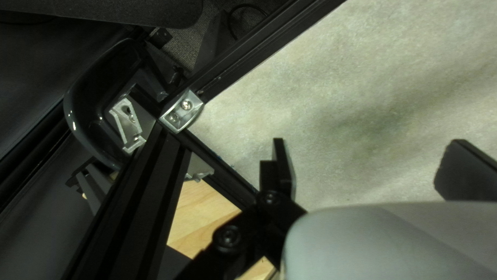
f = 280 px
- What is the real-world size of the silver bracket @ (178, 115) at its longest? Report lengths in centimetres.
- About 3.4 centimetres.
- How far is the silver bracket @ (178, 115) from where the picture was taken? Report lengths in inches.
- Approximately 8.9 inches.
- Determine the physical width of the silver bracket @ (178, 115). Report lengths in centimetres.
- I'd say 2.3 centimetres.
